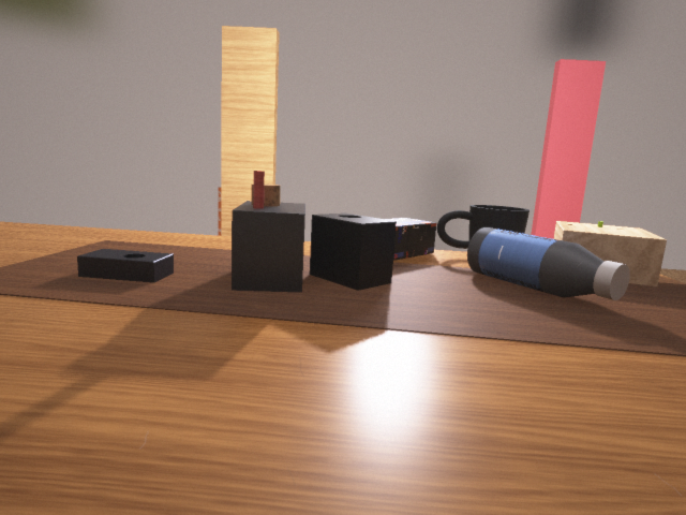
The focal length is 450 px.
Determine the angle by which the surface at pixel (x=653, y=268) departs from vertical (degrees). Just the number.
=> 0
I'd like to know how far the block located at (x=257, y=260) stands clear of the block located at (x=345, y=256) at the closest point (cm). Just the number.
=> 0.6
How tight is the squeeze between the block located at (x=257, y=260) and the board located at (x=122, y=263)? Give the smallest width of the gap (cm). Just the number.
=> 5.9
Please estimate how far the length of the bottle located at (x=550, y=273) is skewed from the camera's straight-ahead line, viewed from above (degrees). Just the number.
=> 34
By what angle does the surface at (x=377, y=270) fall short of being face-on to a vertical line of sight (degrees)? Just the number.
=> 90
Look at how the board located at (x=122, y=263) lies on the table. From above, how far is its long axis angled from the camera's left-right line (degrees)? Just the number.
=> 5
